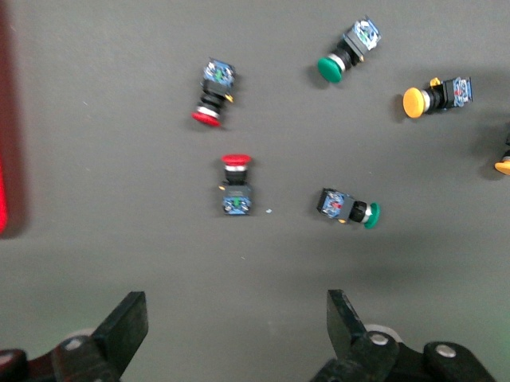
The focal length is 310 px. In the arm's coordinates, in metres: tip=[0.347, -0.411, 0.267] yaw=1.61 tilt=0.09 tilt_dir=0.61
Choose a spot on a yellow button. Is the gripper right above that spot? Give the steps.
Yellow button: pixel (413, 97)
Where the gripper would land: (240, 210)
Offset right in the image ≈ 0.229 m
Offset up in the image ≈ 0.143 m
Image right, in the arm's axes = (cos(yaw), sin(yaw)) = (cos(1.61), sin(1.61)) = (-0.039, 0.999)
Image up, in the arm's axes = (-sin(yaw), cos(yaw)) = (-0.999, -0.039)
Move = offset right × image right + offset up × image up = 0.229 × (-0.039, 0.999) + 0.143 × (-0.999, -0.039) = (-0.152, 0.223) m
Goal = tip + move = (0.347, -0.411) + (-0.152, 0.223) = (0.195, -0.188) m
Distance to move = √((-0.152)² + 0.223²) = 0.270 m
Lined up (within 0.02 m)? 0.270 ≥ 0.02, so no
